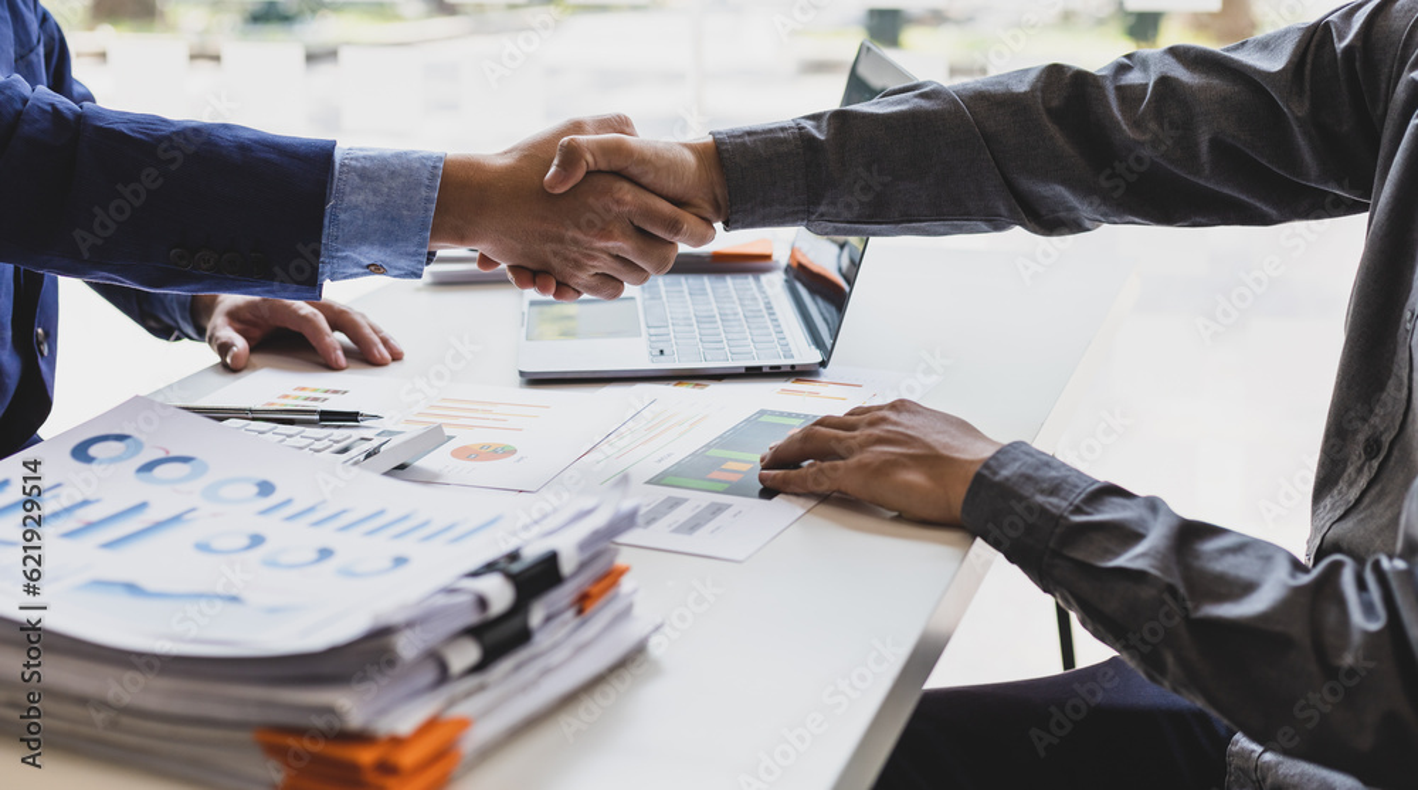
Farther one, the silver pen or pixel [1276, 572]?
silver pen

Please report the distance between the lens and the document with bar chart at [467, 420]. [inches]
42.9

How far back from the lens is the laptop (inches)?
51.4

